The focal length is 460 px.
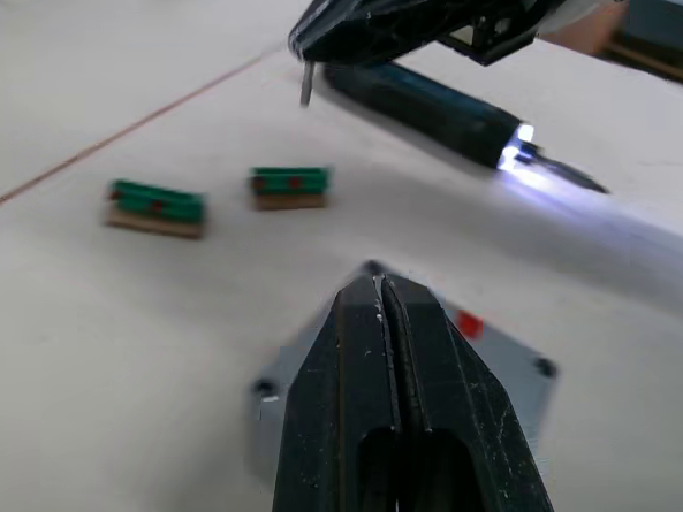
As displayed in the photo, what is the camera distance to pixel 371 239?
0.256 m

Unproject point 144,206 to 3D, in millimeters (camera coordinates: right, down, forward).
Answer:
(-100, -25, 227)

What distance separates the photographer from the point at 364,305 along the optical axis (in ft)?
0.261

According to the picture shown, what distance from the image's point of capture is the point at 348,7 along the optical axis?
13.8cm

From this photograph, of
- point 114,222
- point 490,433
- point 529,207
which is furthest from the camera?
point 529,207

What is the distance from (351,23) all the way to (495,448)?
127mm

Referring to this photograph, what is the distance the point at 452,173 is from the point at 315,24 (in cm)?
19.8

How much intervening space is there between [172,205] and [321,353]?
0.178m

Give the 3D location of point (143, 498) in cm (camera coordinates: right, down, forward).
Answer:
(-6.7, 8.2, 15.1)

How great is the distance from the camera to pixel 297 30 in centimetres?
14.6

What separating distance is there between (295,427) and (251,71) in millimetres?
356

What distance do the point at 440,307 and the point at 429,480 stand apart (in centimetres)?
2.7

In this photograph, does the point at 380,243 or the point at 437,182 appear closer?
the point at 380,243

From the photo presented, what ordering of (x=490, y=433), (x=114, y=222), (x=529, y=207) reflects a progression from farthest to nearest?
(x=529, y=207) → (x=114, y=222) → (x=490, y=433)

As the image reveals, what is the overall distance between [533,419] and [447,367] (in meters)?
0.089

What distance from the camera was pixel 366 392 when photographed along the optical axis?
2.44 inches

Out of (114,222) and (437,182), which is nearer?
(114,222)

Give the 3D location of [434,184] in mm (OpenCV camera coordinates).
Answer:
(63, -48, 306)

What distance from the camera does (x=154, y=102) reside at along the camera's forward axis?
0.309m

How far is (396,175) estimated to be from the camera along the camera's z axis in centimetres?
30.5

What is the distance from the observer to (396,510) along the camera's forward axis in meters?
0.065

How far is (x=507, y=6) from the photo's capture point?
16.5 cm

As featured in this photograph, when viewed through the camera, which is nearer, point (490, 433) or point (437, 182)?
point (490, 433)
